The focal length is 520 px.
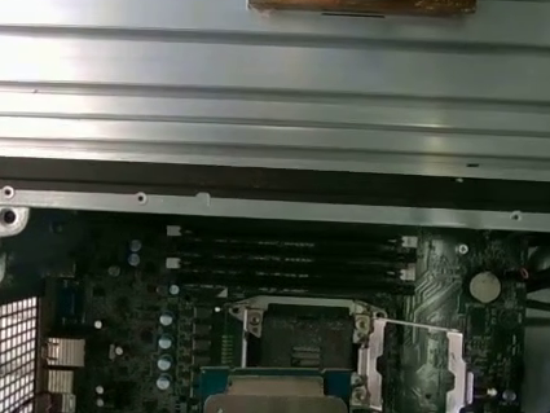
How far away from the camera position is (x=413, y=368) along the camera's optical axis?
0.335 m

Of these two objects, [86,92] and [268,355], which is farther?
[86,92]

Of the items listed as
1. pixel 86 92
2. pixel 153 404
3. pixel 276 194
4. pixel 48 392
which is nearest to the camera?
pixel 276 194

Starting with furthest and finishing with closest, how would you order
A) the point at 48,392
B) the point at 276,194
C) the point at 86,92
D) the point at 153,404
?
the point at 86,92, the point at 153,404, the point at 48,392, the point at 276,194

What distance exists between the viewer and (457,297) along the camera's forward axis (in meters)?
0.340

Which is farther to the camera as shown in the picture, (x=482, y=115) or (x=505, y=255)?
(x=482, y=115)

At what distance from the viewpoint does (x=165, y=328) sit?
0.329 meters

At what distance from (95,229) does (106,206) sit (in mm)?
154

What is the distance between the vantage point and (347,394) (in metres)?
0.155

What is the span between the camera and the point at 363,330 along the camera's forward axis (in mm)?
329

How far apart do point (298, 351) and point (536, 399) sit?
0.556ft

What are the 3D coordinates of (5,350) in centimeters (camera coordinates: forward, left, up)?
(25.1, 13.8, -7.4)

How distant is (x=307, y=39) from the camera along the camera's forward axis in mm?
372

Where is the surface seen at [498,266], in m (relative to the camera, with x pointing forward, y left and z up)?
(0.343, -0.146, -0.039)

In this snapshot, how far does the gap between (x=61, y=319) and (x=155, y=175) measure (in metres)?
0.179

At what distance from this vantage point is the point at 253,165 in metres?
0.363

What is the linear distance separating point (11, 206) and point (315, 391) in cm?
12.9

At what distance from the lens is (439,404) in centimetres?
33.3

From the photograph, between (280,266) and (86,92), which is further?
(86,92)

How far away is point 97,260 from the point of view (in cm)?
33.1

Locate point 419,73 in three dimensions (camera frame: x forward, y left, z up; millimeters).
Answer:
(374, -102, 94)

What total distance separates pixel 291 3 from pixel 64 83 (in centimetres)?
16.9

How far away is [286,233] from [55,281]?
15.0 centimetres
